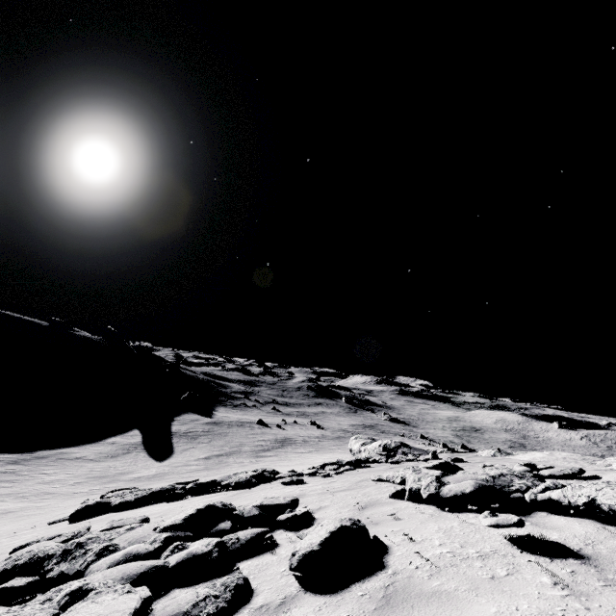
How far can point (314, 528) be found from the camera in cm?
452

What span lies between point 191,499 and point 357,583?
1051 centimetres

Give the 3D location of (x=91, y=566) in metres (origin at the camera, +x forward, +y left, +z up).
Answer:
(4.86, 3.41, -4.08)

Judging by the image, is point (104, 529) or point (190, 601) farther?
point (104, 529)

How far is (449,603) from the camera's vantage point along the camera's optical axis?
2.67m

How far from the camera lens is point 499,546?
3.83m

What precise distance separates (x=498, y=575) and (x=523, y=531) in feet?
5.60

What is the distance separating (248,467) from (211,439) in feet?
59.0

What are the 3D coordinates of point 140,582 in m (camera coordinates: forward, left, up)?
(4.05, 2.21, -3.62)

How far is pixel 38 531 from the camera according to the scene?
11117 millimetres

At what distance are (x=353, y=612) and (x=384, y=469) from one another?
12.5 m

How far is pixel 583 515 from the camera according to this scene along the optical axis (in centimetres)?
492

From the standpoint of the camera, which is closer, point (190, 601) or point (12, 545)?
point (190, 601)

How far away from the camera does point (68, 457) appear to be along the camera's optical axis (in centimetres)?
3628

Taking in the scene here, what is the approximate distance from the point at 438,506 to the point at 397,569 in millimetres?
2990

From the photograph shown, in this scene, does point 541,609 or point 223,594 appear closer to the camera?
point 541,609

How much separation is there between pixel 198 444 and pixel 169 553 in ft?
150

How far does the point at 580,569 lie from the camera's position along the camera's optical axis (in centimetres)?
312

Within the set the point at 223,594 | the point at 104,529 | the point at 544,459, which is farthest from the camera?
the point at 544,459

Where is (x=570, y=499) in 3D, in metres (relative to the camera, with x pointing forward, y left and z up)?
(4.68, -3.99, -2.90)

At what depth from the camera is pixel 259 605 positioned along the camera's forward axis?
3.30m

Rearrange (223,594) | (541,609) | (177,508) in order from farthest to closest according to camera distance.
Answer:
(177,508) → (223,594) → (541,609)

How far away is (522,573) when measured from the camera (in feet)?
10.2
